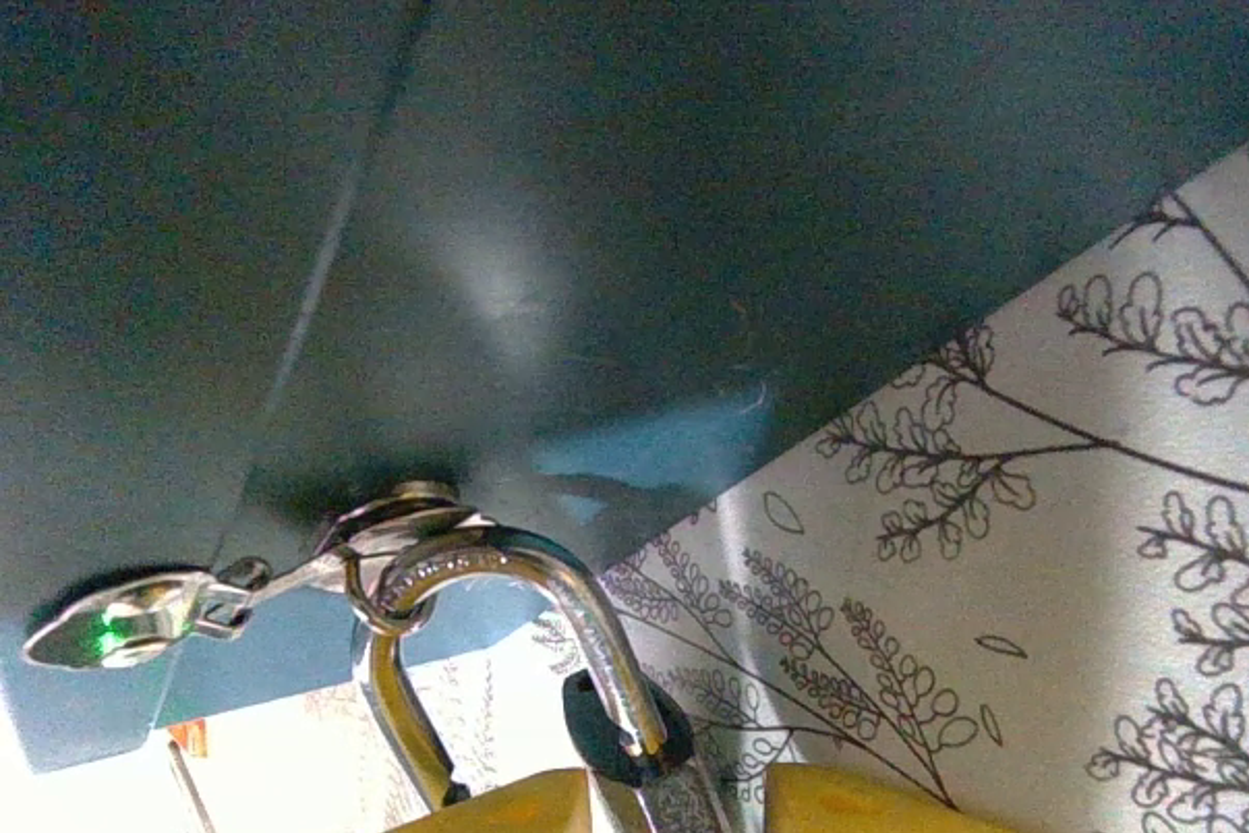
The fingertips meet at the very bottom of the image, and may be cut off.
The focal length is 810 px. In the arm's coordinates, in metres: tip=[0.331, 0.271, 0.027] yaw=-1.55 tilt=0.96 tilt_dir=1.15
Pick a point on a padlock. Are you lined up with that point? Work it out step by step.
Padlock: at (622, 715)
Spot straight below the gripper: (679, 805)
Gap right in the picture ≈ -0.004 m
Gap up in the picture ≈ 0.011 m
Picture right, in the arm's axes = (cos(yaw), sin(yaw)) = (cos(-1.55), sin(-1.55)) = (0.021, -1.000)
Picture up, in the arm's axes = (-sin(yaw), cos(yaw)) = (1.000, 0.021)
Move = gap right * picture right + gap up * picture up = -0.004 * (0.021, -1.000) + 0.011 * (1.000, 0.021) = (0.011, 0.004) m
Goal = tip + move = (0.331, 0.271) + (0.011, 0.004) = (0.342, 0.275) m
Length of the move = sqrt(0.011^2 + 0.004^2) = 0.012 m
Lined up (within 0.02 m)? 0.012 < 0.02, so yes
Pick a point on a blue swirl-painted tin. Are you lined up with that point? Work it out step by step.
Blue swirl-painted tin: at (622, 228)
Spot straight below the gripper: (679, 805)
Gap right in the picture ≈ 0.026 m, ignoring height (the point only appears left of the landing spot because of the viewpoint)
Gap up in the picture ≈ 0.056 m
Picture right, in the arm's axes = (cos(yaw), sin(yaw)) = (cos(-1.55), sin(-1.55)) = (0.021, -1.000)
Picture up, in the arm's axes = (-sin(yaw), cos(yaw)) = (1.000, 0.021)
Move = gap right * picture right + gap up * picture up = 0.026 * (0.021, -1.000) + 0.056 * (1.000, 0.021) = (0.057, -0.025) m
Goal = tip + move = (0.331, 0.271) + (0.057, -0.025) = (0.388, 0.246) m
Length of the move = sqrt(0.057^2 + (-0.025)^2) = 0.062 m
Lined up (within 0.02 m)? 0.062 >= 0.02, so no
